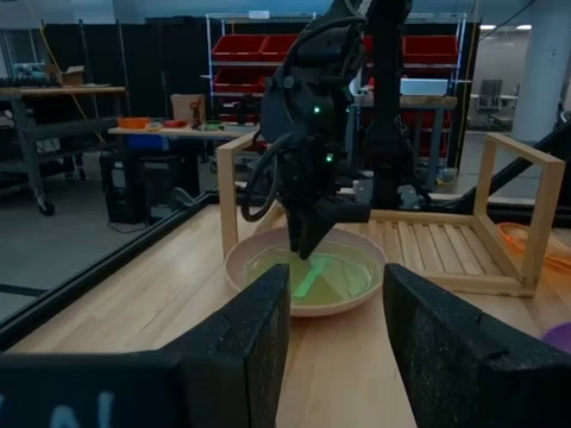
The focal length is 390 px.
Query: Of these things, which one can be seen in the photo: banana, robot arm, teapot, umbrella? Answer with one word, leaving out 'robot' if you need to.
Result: Arm
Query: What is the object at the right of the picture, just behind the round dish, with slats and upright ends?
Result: It is a wooden dish rack.
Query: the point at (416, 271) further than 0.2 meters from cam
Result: Yes
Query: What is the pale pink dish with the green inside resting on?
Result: A light wooden tabletop
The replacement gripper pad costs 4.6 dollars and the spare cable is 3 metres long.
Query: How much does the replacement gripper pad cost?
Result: 4.6 dollars
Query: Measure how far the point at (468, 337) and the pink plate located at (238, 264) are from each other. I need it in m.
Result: 0.449 meters
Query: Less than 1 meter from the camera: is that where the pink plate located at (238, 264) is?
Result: Yes
